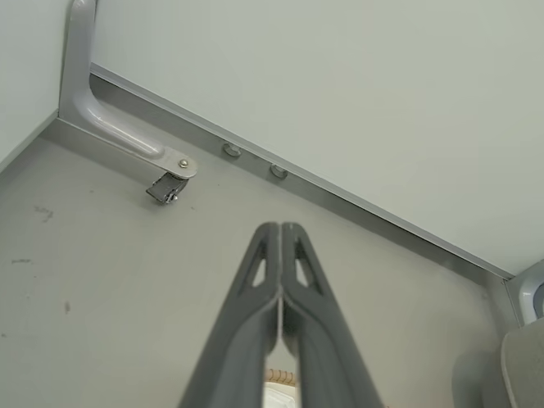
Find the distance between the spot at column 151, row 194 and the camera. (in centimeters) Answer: 57.7cm
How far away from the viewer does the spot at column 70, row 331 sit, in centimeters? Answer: 46.2cm
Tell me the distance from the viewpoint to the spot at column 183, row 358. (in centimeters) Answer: 50.1cm
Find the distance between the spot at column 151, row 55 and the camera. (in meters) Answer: 0.617m
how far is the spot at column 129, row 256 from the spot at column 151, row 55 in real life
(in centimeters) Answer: 31.0cm
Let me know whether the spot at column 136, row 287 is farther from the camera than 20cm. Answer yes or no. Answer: yes
